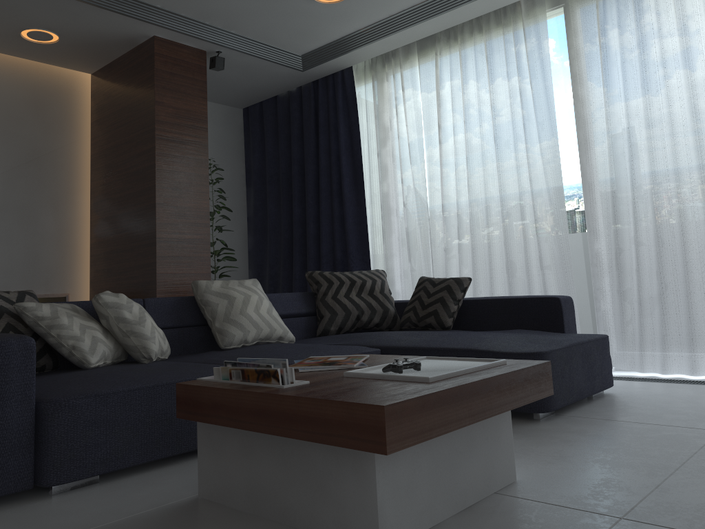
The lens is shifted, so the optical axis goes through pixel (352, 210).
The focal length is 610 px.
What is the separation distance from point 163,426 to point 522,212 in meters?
2.91

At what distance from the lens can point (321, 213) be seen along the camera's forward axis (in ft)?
17.9

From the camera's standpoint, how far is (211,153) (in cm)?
603

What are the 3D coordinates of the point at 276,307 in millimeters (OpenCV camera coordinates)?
(-478, 611, 3817)

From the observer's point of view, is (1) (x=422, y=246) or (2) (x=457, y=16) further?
(1) (x=422, y=246)

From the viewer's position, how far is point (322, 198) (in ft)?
18.0

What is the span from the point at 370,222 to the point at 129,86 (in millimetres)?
2229

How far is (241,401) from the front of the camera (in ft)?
5.20

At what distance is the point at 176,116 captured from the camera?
15.0 ft

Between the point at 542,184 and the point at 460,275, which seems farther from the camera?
the point at 460,275

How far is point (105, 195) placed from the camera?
4.88 metres

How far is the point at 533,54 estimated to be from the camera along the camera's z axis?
14.1 ft

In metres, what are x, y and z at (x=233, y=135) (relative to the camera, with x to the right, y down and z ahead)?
(-1.23, -0.77, 6.26)

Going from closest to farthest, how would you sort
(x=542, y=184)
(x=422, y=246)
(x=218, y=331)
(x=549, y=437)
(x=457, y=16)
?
(x=549, y=437) → (x=218, y=331) → (x=542, y=184) → (x=457, y=16) → (x=422, y=246)

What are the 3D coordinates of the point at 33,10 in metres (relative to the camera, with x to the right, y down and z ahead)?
(-2.13, -1.33, 4.05)

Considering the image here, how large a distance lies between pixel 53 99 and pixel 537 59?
153 inches

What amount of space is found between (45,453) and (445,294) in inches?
95.5

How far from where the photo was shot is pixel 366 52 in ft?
16.6

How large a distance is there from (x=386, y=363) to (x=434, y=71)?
131 inches

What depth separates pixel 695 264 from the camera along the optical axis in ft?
11.5

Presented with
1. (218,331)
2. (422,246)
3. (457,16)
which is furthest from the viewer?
(422,246)

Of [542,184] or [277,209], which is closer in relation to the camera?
[542,184]

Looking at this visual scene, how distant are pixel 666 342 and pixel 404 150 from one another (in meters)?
2.39
